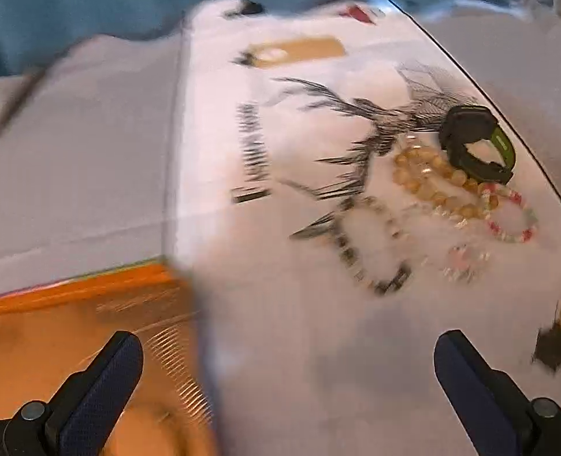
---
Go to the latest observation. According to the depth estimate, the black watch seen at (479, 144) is 27 centimetres from the camera.
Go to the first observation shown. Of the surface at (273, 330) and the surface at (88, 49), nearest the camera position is the surface at (273, 330).
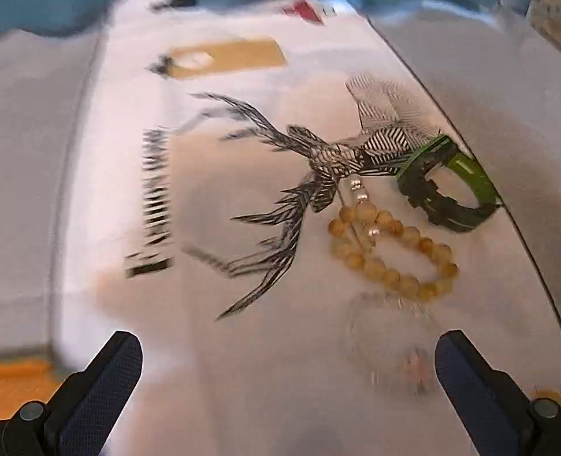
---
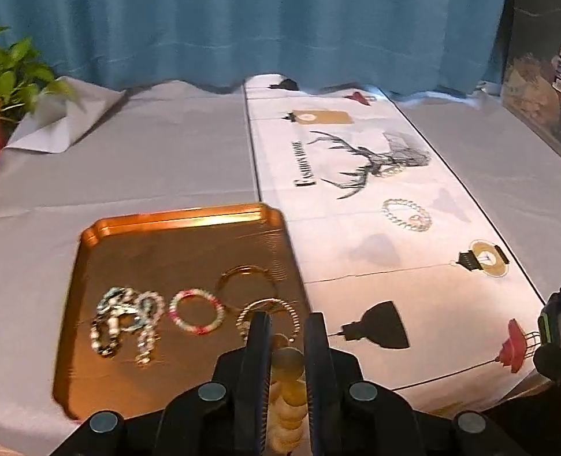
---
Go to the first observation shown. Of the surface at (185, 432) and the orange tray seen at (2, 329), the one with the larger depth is the orange tray seen at (2, 329).
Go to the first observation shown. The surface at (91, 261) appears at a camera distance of 25 centimetres.
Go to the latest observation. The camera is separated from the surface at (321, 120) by 64 centimetres.
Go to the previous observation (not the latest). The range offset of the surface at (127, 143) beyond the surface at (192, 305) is 6 centimetres.
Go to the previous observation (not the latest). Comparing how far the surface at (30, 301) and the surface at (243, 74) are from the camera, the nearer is the surface at (30, 301).
